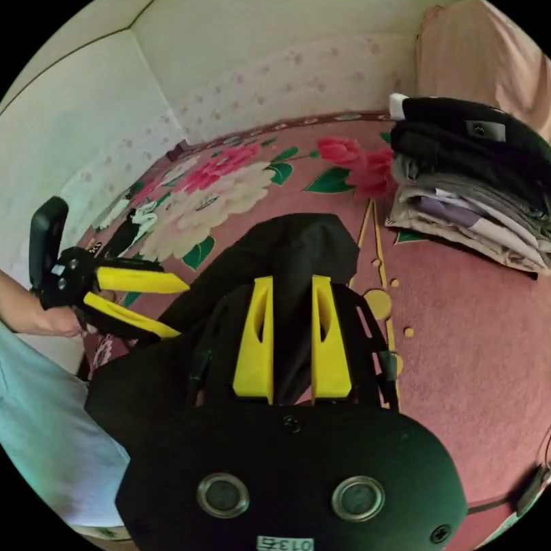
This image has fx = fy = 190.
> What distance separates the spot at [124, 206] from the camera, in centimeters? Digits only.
175
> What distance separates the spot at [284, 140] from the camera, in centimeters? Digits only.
112
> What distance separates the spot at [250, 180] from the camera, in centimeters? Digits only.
84
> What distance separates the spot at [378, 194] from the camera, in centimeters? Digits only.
52
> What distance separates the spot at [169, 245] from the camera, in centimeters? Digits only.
73
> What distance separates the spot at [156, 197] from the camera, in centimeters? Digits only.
133
